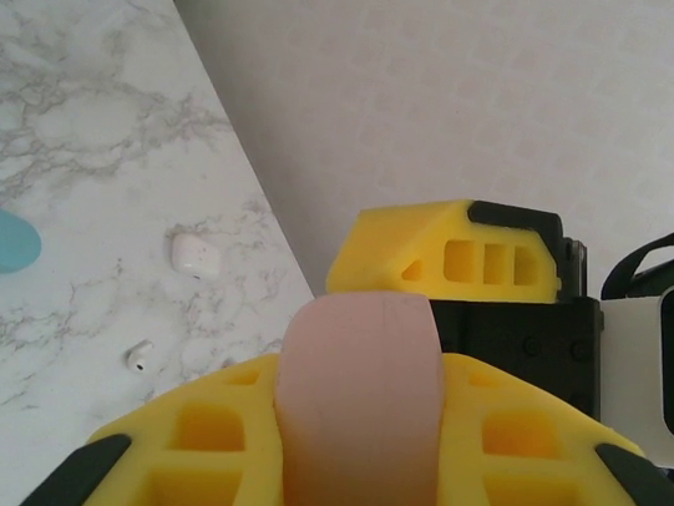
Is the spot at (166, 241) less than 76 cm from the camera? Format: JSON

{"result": true}

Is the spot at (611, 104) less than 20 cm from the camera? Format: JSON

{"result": false}

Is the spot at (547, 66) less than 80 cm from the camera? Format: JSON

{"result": true}

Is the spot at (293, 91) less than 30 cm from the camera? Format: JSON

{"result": false}

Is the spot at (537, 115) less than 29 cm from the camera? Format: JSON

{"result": false}

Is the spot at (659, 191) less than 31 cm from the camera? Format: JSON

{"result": false}

